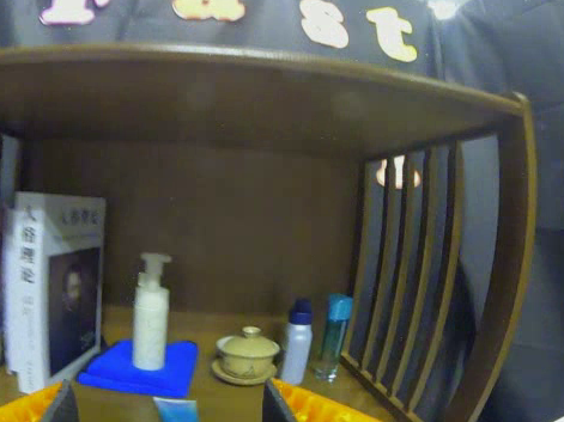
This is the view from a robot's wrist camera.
<question>Find a saucer and give the pixel.</question>
<answer>(244,378)</answer>
<question>Estimate the true distance between pixel (449,72) and pixel (402,214). I need it in centimeters.</question>
<answer>116.8 cm</answer>
<question>How far from the camera would you say the folded blue cloth is? I need it in centimeters.</question>
<answer>39.2 cm</answer>
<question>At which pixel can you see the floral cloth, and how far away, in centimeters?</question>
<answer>Not in frame</answer>
<question>How far back from the lens is the white pump bottle? I need it in centimeters.</question>
<answer>43.2 cm</answer>
